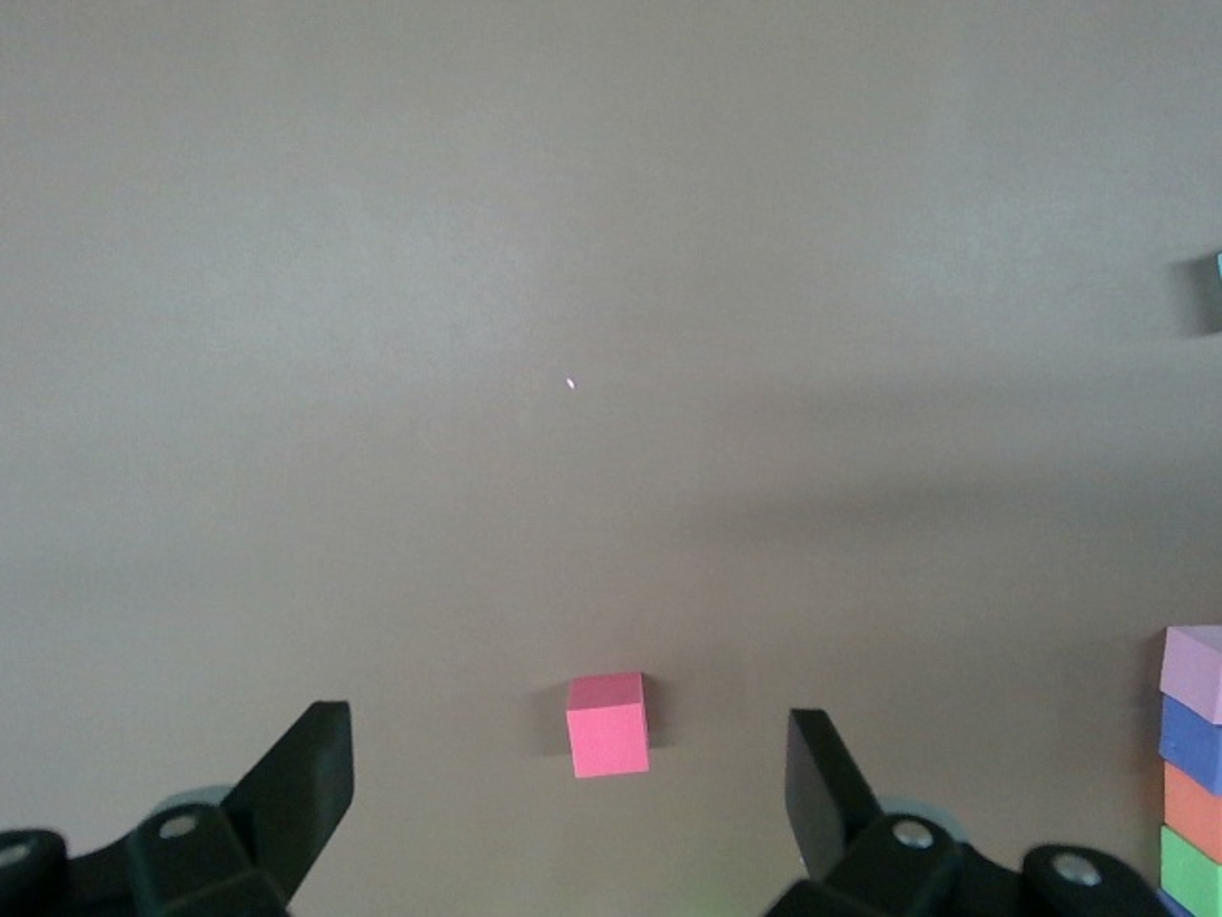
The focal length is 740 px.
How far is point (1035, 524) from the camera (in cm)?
61.7
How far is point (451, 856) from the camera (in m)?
0.673
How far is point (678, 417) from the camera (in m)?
0.603
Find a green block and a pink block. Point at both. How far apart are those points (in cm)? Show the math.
Green block: pixel (1190, 874), depth ~ 64.0 cm
Pink block: pixel (608, 734), depth ~ 59.1 cm
Offset across the image ~ 52.4 cm
Depth offset = 64.0 - 59.1 = 4.9 cm
Straight-line distance = sqrt(offset across the image**2 + depth offset**2) = sqrt(52.4**2 + 4.9**2) = 52.6 cm
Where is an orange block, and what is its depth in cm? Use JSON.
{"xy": [1190, 810], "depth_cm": 63.3}
